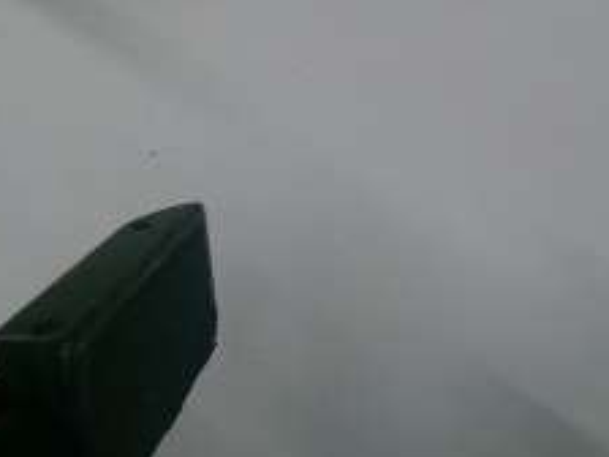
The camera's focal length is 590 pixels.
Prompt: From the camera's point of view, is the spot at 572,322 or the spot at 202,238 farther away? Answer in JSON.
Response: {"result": "spot at 572,322"}

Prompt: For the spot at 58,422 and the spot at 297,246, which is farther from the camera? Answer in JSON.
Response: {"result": "spot at 297,246"}

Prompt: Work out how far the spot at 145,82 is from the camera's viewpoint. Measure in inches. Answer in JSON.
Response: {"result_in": 7}

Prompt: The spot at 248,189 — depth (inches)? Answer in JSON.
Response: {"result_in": 6}

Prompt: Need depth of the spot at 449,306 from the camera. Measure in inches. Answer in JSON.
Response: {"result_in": 5}

